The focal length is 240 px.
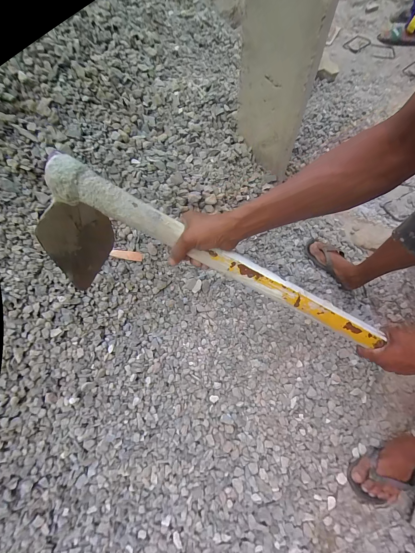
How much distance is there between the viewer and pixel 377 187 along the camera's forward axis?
0.985 ft

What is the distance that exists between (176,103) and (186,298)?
0.573 meters

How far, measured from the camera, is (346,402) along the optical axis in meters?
0.726

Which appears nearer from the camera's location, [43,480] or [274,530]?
[43,480]

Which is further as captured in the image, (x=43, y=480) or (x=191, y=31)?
(x=191, y=31)

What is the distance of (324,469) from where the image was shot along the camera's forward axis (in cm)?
67.2

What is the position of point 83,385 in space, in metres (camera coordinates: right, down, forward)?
(-0.279, 0.246, 0.548)

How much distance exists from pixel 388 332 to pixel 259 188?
524mm

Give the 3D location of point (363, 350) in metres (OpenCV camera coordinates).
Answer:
(0.290, 0.137, 0.453)

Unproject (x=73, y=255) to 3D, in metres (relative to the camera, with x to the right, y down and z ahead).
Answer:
(-0.245, -0.039, 0.445)

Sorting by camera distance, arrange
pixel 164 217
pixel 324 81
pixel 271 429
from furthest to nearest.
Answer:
pixel 324 81 → pixel 271 429 → pixel 164 217

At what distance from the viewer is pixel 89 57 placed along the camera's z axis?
60.9 cm

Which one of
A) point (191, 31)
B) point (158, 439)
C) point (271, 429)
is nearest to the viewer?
point (158, 439)

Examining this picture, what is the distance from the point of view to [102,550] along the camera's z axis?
584mm

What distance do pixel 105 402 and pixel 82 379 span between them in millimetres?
79

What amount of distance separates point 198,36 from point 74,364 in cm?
140.3

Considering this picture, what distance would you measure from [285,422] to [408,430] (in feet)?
1.291

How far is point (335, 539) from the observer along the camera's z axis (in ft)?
2.067

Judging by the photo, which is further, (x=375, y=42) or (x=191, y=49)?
(x=375, y=42)

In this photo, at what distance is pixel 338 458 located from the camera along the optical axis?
26.96 inches

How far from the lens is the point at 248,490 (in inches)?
24.98

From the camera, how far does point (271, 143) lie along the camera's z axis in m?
0.729

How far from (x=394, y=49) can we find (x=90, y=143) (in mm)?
1966
